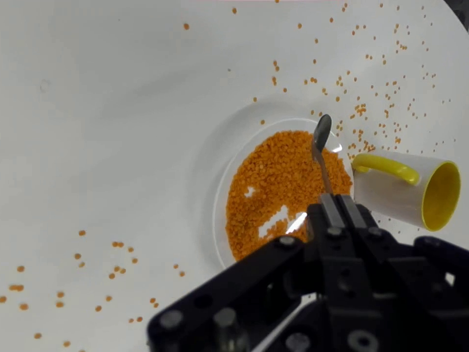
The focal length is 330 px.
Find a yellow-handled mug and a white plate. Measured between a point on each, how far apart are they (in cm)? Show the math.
Yellow-handled mug: at (408, 185), depth ≈ 36.0 cm
White plate: at (290, 123), depth ≈ 34.6 cm
Difference in the image plane ≈ 14.2 cm
Depth difference = 36.0 − 34.6 = 1.4 cm
Straight-line distance = √(difference in the image plane² + depth difference²) = √(14.2² + 1.4²) = 14.3 cm
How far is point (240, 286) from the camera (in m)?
0.096
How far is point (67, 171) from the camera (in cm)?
23.6
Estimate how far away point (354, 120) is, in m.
0.405
